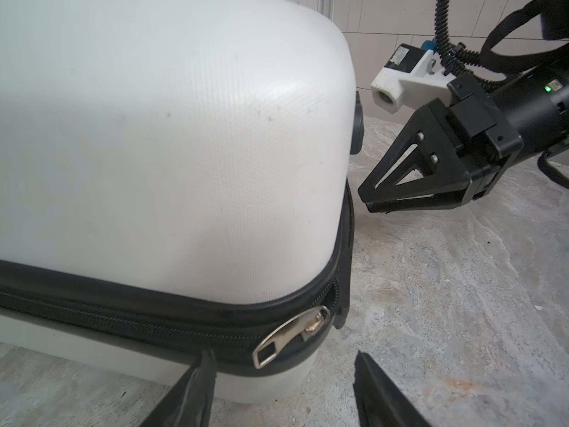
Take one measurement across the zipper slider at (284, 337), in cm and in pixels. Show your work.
True size ~ 3.9 cm
Edges: (252, 357), (329, 311)
Apparent size = sqrt((329 - 252)**2 + (357 - 311)**2) = 90 px
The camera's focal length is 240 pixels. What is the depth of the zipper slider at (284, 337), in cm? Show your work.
Depth = focal length * true size / apparent size = 240 * 3.9 / 90 = 10.4 cm
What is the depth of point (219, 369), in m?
0.110
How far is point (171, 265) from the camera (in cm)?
9.1
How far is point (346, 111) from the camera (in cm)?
8.0
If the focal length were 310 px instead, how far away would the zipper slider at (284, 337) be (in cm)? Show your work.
Depth = focal length * true size / apparent size = 310 * 3.9 / 90 = 13.4 cm
